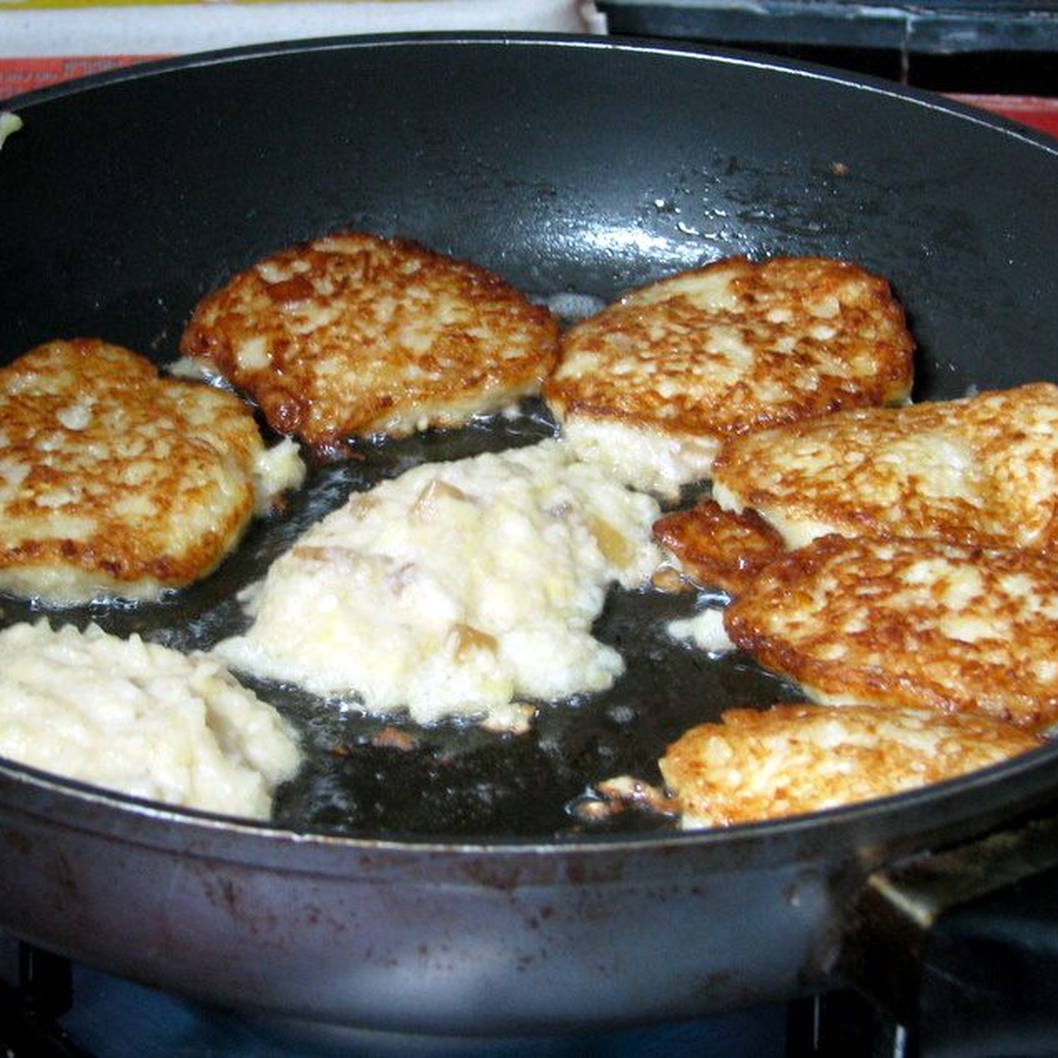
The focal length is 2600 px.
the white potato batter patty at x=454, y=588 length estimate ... 8.1 cm
